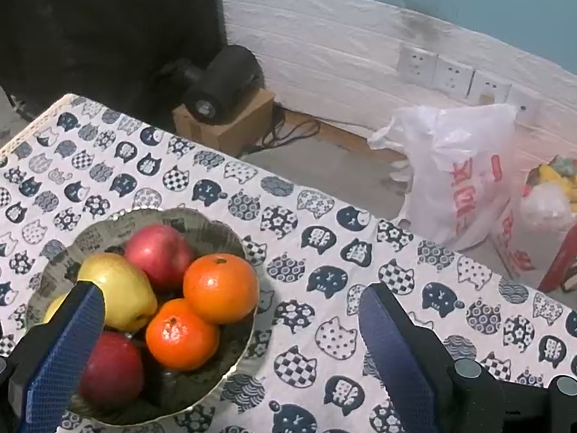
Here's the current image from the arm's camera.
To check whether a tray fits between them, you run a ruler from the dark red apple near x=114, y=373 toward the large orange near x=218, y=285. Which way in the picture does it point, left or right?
right

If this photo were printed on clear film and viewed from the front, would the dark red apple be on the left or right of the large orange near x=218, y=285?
left

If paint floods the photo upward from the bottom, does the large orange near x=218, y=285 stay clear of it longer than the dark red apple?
yes

